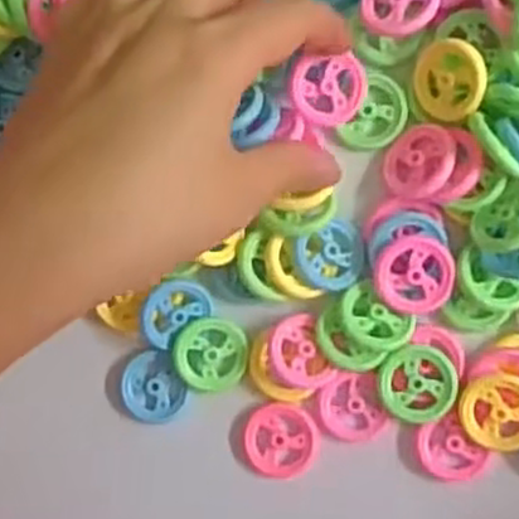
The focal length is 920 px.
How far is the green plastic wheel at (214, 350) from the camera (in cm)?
36.3
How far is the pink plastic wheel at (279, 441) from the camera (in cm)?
36.4
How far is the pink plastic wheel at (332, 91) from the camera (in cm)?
35.5
